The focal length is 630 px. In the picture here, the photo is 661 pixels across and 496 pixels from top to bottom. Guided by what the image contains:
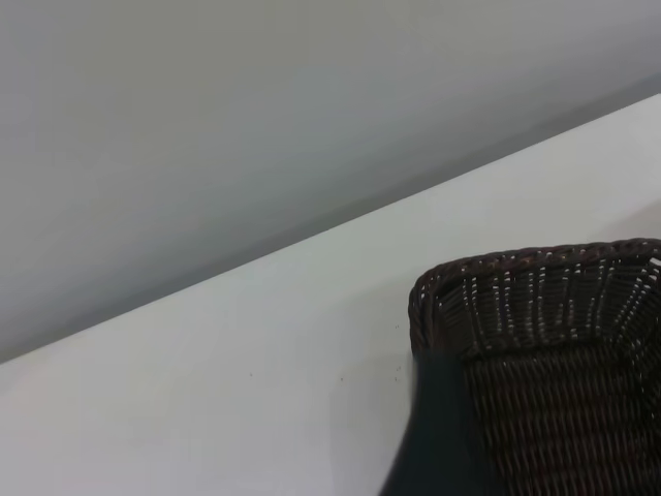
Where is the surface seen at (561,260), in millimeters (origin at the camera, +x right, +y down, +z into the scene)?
(158, 4, 449)

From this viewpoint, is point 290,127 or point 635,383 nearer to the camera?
point 635,383

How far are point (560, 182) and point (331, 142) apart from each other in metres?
0.227

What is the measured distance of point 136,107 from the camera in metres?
0.515

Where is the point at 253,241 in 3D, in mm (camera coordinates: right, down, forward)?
(-92, -16, 694)

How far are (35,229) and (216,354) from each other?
0.196 metres

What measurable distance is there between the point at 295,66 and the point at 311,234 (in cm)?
22.5

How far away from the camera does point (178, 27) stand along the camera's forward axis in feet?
1.563

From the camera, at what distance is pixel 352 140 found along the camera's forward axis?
2.083 feet

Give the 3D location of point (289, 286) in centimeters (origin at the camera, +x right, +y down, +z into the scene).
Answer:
(-4.5, 2.9, 60.1)

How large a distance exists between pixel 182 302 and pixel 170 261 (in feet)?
0.241

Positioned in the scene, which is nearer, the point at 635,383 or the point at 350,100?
the point at 635,383

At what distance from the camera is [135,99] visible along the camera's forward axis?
0.509 meters

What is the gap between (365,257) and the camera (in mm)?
607

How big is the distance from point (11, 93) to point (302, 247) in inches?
11.09

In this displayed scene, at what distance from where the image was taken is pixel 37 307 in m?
0.643

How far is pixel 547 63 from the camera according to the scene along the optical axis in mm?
659

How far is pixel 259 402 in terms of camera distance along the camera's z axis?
1.749 feet

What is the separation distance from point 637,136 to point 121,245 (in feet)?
1.719

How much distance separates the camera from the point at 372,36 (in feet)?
1.800
